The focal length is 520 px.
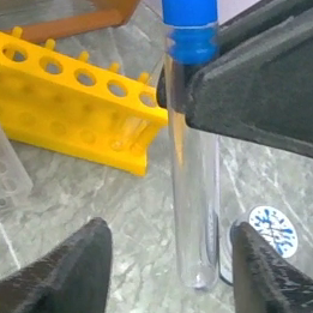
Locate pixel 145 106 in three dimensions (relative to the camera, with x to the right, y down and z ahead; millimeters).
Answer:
(-9, -47, 495)

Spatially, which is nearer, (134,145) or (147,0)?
(134,145)

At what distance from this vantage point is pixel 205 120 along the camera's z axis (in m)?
0.11

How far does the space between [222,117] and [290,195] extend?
573 millimetres

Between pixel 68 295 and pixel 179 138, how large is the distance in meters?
0.05

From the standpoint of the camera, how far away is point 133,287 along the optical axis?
48.0cm

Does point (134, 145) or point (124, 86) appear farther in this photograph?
point (134, 145)

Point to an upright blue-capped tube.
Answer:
(193, 179)

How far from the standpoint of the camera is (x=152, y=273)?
1.630ft

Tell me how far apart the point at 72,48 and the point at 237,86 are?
544 mm

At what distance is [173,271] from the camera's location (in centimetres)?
50.8

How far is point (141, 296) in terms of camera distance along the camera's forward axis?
47.8cm

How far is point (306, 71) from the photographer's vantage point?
117mm

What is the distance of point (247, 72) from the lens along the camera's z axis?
0.369 ft

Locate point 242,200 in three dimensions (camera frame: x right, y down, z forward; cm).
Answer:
(10.4, 5.3, 61.5)

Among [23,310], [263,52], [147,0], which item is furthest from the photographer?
[147,0]

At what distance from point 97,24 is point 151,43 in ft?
0.29

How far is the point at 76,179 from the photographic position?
52.2 centimetres
